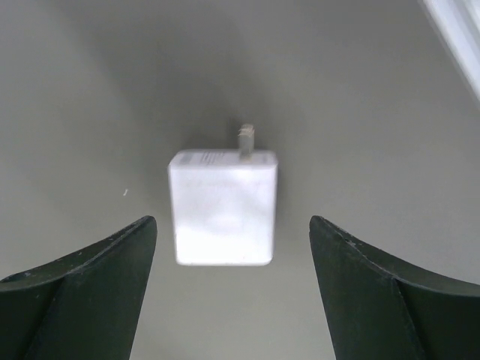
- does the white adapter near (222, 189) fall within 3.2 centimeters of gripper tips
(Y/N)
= Y
